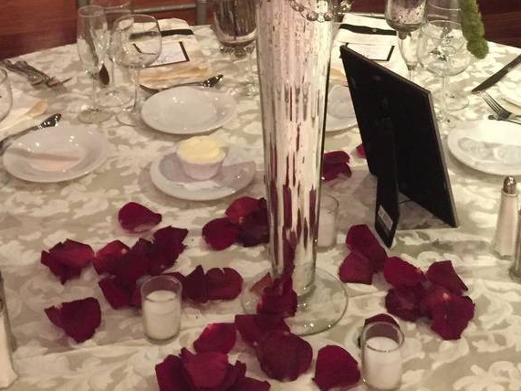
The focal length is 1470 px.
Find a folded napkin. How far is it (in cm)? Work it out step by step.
Pixel: (174, 51)
Edge pixels: (166, 88), (187, 23)
Size in pixels = sqrt((187 - 166)**2 + (88 - 23)**2) = 68 px
Actual size ~ 11.7 cm
Distance = focal length * actual size / size in pixels = 1470 * 11.7 / 68 = 252.9 cm
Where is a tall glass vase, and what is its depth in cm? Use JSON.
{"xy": [295, 111], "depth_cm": 177.8}
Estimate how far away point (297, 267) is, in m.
1.886
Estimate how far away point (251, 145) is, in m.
2.266
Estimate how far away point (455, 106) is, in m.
2.360
